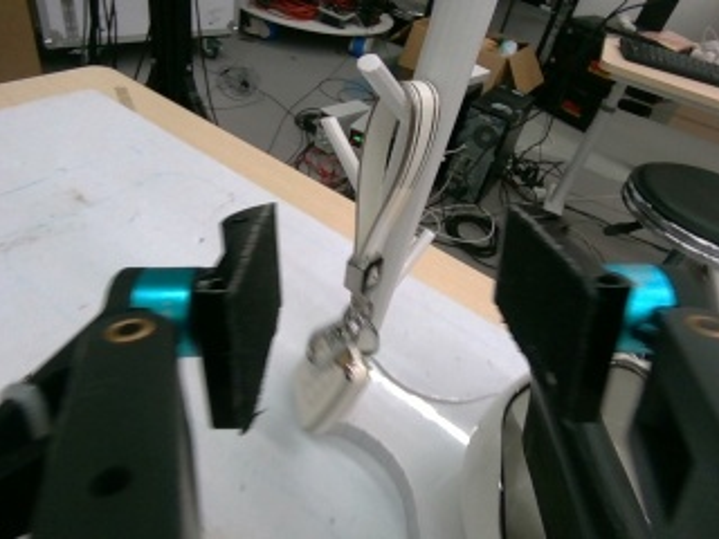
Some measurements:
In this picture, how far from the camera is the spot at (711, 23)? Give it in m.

Depth: 1.945 metres.

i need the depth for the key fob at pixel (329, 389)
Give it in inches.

Roughly 9.9 inches from the viewpoint.

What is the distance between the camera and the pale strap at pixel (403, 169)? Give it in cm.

The depth is 17.7 centimetres.

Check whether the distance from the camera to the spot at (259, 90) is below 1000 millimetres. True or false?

false

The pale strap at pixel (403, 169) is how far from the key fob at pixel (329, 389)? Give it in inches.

5.0 inches

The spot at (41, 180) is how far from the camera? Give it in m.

About 0.399 metres.

